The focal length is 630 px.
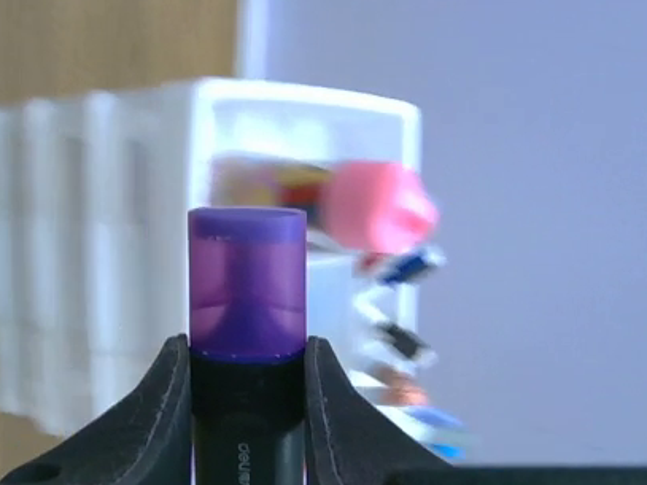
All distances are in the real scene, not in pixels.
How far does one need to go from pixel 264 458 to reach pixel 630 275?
1.480 ft

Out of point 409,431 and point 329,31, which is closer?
point 409,431

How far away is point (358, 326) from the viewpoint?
428 mm

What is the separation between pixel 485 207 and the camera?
56.4cm

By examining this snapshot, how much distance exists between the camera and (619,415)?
50.2 cm

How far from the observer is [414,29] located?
60.3 centimetres

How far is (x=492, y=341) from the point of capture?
0.560 metres

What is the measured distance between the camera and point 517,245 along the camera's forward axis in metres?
0.549

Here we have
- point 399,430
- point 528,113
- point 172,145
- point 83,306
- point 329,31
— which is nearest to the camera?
point 399,430

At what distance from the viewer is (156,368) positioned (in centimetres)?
11.8

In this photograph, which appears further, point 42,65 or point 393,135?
point 42,65

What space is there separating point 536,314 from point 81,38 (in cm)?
44.5

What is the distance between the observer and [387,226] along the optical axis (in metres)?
0.282

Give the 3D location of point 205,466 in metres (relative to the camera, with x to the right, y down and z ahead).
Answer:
(-0.024, 0.046, 0.126)

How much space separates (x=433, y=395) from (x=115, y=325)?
328 millimetres

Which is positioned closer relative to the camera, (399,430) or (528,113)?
(399,430)

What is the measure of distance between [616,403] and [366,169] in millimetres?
345

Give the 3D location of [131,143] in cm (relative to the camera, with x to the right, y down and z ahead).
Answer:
(-11.2, -5.7, 35.8)

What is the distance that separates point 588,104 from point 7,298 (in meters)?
0.477

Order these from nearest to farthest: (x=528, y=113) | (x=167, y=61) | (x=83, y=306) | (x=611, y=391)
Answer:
1. (x=83, y=306)
2. (x=611, y=391)
3. (x=528, y=113)
4. (x=167, y=61)

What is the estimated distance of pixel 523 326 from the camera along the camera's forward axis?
0.544 meters

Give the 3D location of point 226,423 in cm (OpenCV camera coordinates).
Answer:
(-2.0, 3.7, 12.5)

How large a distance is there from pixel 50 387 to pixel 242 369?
350 millimetres
